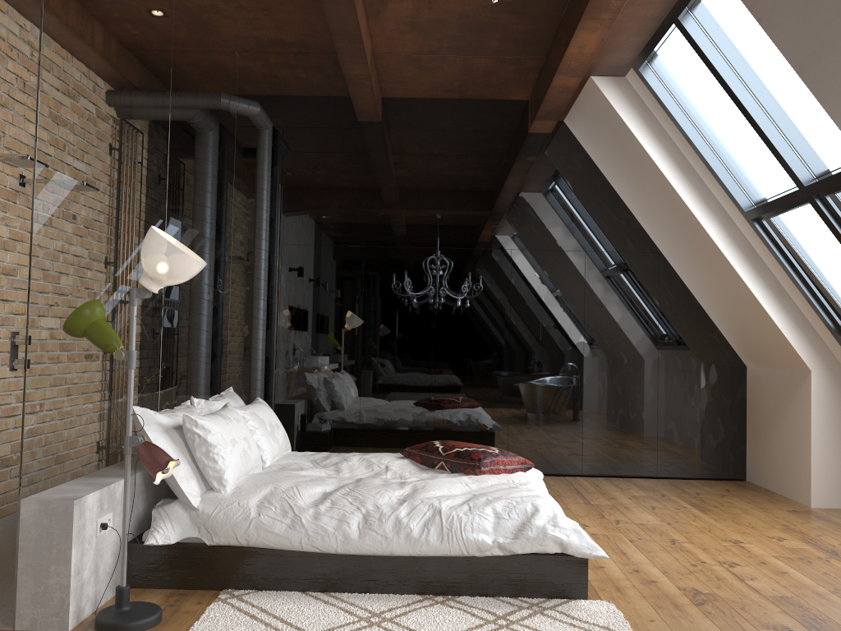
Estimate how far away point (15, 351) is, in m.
4.53
